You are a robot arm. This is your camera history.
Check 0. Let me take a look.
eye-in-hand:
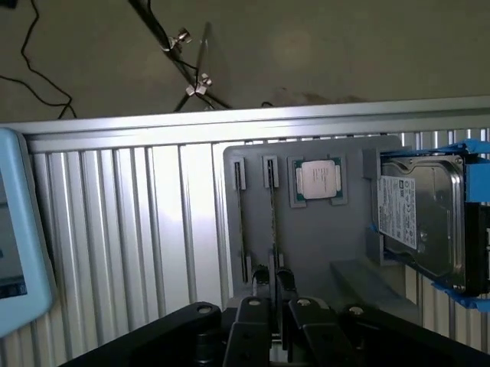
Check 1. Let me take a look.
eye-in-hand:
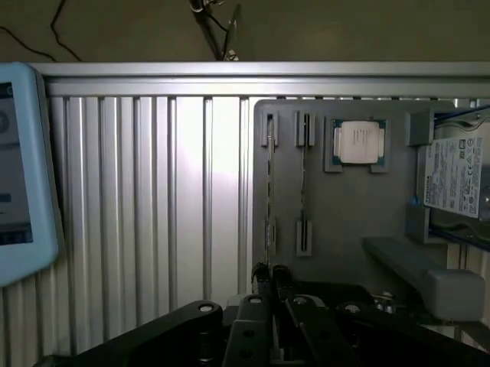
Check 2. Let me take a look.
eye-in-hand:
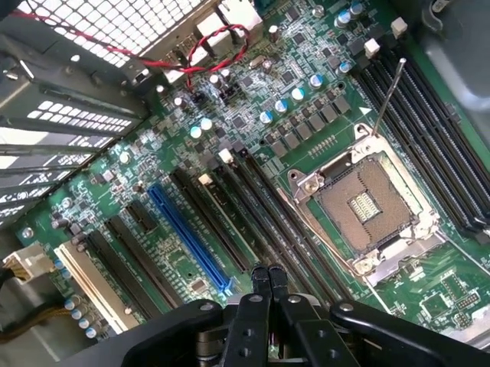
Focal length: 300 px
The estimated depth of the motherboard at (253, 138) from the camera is 22cm.
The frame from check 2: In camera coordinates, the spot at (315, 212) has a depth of 22cm.
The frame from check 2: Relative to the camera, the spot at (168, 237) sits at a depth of 23cm.
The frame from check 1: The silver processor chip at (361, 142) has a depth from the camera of 30cm.
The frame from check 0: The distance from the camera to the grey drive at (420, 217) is 25cm.
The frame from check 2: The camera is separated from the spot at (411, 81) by 20cm.
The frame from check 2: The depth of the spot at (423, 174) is 21cm.
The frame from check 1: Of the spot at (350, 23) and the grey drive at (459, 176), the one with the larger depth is the spot at (350, 23).
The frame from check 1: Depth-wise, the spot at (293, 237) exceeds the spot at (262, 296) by 20cm.
